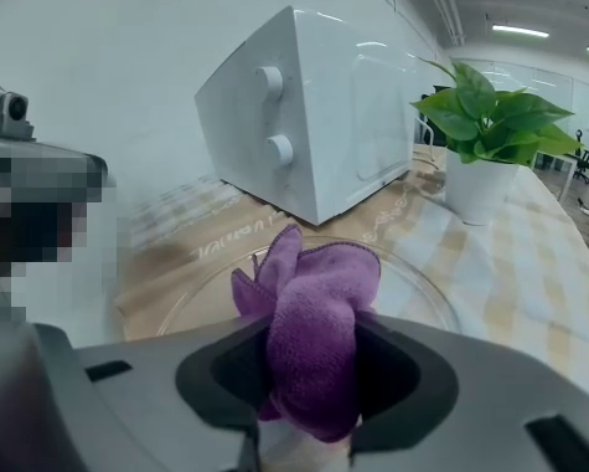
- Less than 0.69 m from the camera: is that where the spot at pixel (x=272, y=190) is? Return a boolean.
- true
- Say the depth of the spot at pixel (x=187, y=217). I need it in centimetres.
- 37 cm
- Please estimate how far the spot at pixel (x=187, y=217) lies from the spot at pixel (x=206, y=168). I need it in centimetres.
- 48 cm
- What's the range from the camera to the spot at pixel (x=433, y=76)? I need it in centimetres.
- 223 cm
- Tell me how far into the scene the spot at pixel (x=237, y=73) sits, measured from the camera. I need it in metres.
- 0.21 m
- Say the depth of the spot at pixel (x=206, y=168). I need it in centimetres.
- 75 cm
